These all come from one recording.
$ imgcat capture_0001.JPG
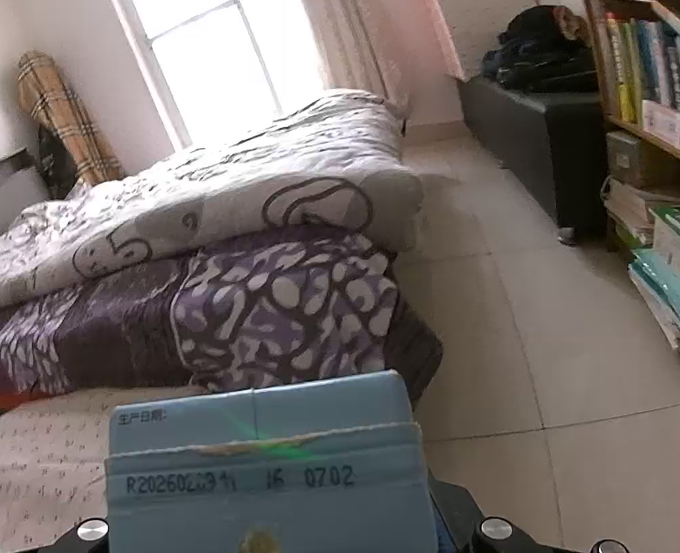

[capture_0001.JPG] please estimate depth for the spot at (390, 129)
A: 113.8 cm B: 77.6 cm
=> A
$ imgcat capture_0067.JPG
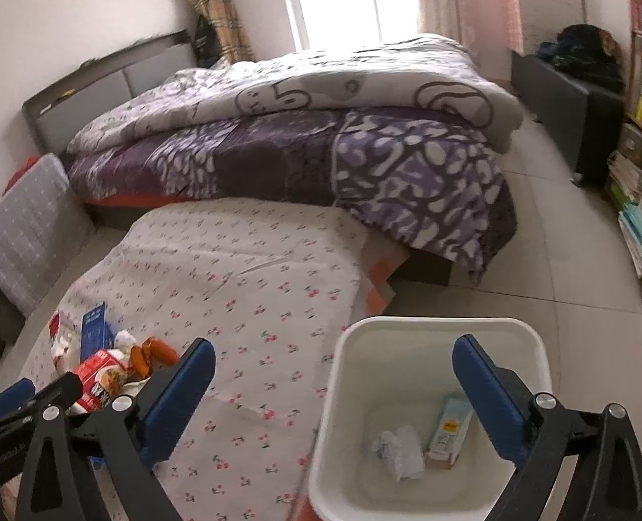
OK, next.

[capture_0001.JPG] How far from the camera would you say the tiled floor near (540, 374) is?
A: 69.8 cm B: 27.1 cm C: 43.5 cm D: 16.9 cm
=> A
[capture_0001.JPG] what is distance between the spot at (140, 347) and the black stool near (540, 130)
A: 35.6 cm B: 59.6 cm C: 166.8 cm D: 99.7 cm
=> D
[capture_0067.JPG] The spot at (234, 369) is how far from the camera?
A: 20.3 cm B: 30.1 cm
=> B
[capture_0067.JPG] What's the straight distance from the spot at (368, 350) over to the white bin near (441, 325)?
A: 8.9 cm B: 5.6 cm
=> A
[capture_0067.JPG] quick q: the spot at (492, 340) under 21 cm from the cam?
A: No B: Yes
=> A
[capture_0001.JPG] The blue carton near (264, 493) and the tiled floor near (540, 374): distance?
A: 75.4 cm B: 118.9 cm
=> A
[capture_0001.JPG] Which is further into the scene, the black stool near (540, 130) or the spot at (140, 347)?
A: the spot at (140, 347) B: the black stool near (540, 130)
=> B
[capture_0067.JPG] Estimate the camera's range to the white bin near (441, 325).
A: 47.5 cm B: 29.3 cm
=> B
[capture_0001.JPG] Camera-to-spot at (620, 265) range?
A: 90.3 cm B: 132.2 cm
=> A
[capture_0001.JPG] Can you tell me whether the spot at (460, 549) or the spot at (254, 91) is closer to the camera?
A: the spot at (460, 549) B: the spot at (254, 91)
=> A
